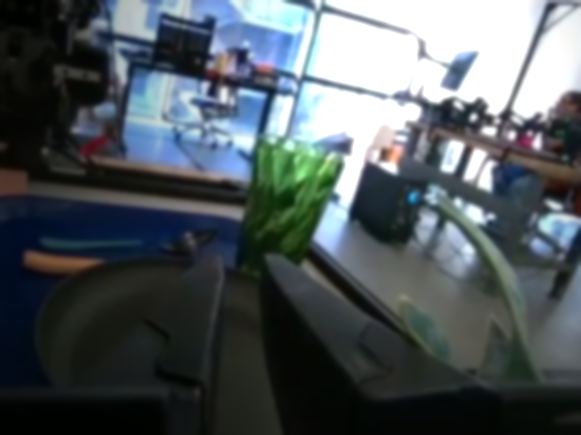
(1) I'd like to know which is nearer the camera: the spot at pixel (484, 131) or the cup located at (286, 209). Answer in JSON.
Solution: {"estimate": "cup located at (286, 209)"}
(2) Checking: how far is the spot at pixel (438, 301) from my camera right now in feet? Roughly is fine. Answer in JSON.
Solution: {"estimate_ft": 10}
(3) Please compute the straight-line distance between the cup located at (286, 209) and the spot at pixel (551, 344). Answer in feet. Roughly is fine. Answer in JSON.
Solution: {"estimate_ft": 9}
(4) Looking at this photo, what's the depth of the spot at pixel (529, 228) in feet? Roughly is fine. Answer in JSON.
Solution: {"estimate_ft": 11}
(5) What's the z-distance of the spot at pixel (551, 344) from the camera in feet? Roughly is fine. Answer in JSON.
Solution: {"estimate_ft": 9}
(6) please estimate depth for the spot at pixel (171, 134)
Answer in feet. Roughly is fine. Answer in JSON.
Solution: {"estimate_ft": 16}
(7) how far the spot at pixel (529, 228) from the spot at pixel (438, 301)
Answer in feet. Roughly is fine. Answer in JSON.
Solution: {"estimate_ft": 3}
